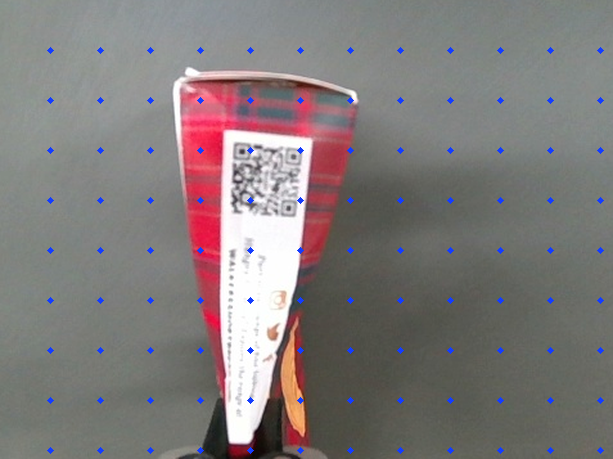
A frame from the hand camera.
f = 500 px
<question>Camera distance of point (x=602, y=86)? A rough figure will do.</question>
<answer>Somewhere near 9 inches.</answer>
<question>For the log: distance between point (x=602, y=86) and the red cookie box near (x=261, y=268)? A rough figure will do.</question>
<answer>It's about 8 inches.</answer>
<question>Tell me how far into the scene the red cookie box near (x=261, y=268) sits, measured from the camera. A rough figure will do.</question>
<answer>It's about 5 inches away.</answer>
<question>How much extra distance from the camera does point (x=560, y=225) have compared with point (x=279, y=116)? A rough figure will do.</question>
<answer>Roughly 5 inches farther from the camera.</answer>
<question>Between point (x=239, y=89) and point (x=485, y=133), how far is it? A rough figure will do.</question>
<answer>I'd say 6 inches.</answer>
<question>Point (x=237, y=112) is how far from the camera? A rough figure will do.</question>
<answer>I'd say 5 inches.</answer>
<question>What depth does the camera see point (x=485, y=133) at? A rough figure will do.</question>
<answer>9 inches.</answer>
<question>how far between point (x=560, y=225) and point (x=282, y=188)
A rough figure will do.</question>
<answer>~7 inches</answer>
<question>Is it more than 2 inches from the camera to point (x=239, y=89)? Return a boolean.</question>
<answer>true</answer>
